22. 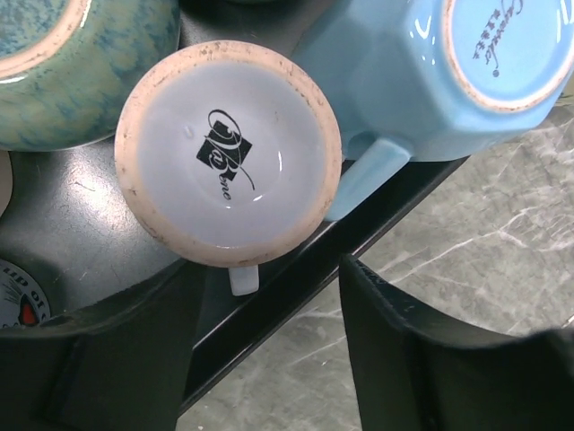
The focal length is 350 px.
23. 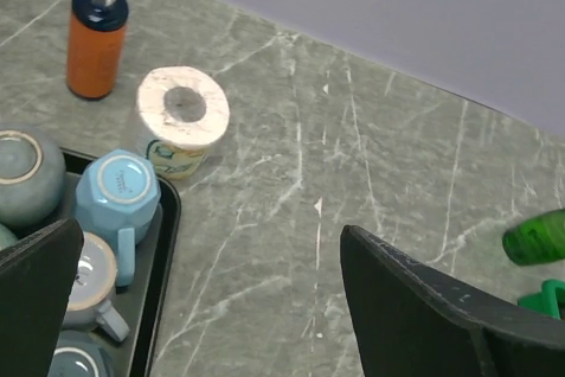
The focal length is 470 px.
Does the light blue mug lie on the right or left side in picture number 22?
right
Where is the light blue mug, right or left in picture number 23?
left
